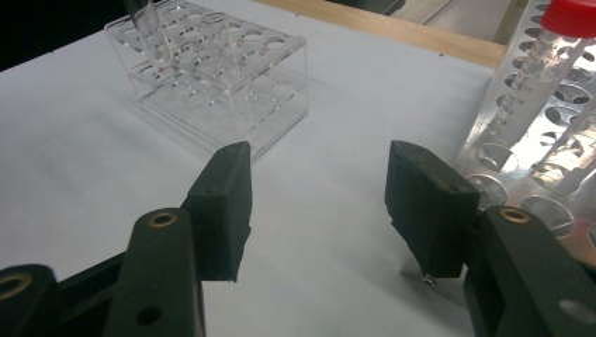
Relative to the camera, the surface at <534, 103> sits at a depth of 5 inches.
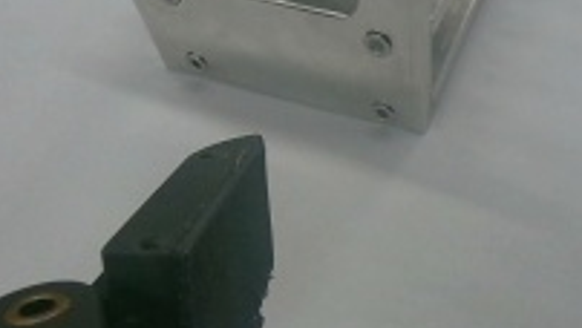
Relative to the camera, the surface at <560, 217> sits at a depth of 7 inches.
